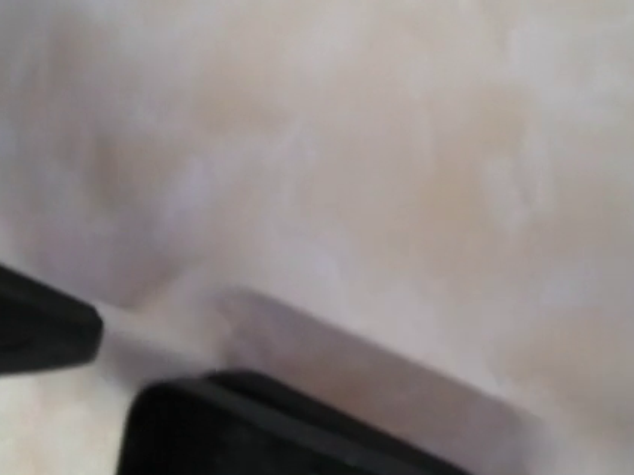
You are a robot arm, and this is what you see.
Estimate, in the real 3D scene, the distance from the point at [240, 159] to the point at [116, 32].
5.7 cm
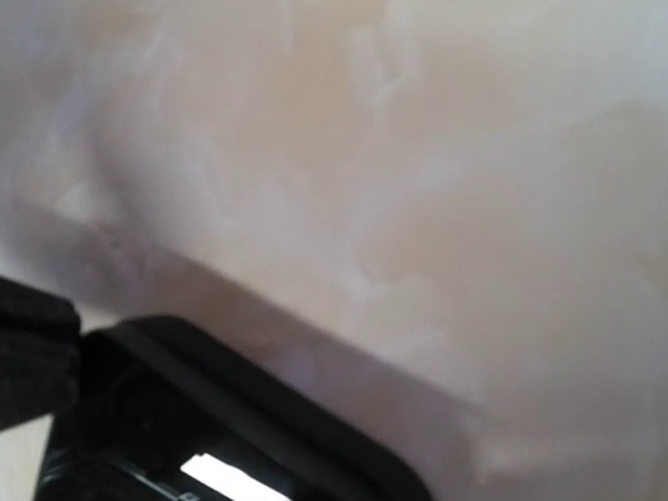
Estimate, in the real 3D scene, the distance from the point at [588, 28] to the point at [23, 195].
13.2 cm
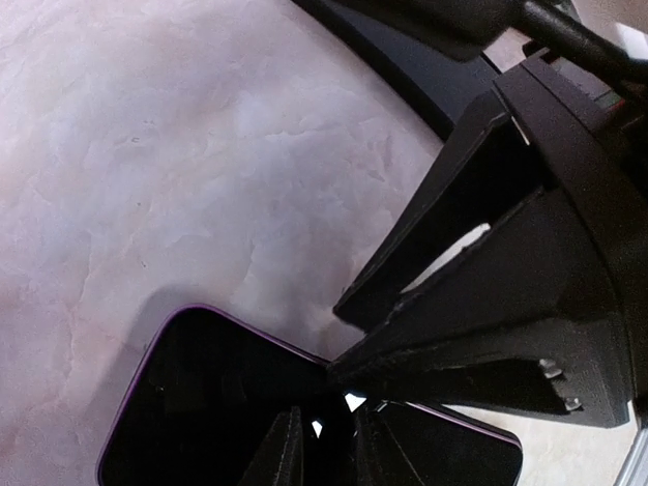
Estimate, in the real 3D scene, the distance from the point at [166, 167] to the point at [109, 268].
4.2 cm
